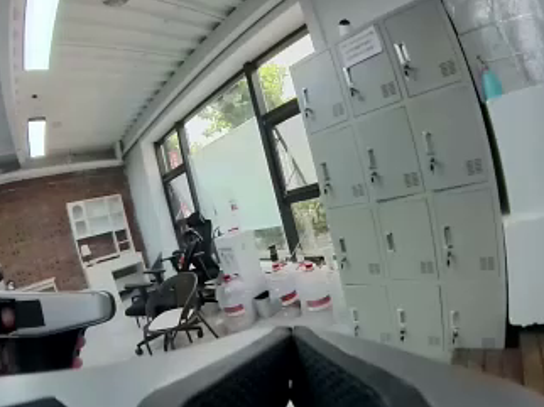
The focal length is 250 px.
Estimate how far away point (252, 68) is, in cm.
255.1
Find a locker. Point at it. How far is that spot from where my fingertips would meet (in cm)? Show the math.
Where the fingertips would meet: at (276, 324), depth ≈ 10.7 cm
Locker: at (389, 156), depth ≈ 120.4 cm
Forward = object depth − fingertip depth = 120.4 − 10.7 = 109.7 cm
Right of the fingertips ≈ 48.7 cm
Down from the fingertips ≈ -29.0 cm
Total distance = √(forward² + right² + down²) = √(109.7² + 48.7² + (-29.0)²) = 123.5 cm
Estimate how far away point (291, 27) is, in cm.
209.9
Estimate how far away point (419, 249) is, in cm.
119.3
